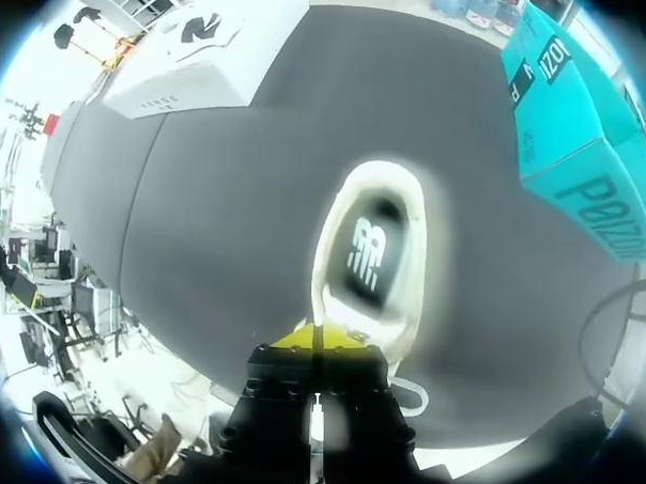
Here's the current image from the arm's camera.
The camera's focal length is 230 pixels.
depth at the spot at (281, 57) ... 26.2 cm
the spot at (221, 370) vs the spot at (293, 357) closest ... The spot at (293, 357)
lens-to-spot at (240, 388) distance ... 25.0 cm
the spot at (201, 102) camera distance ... 26.0 cm
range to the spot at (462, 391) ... 20.0 cm
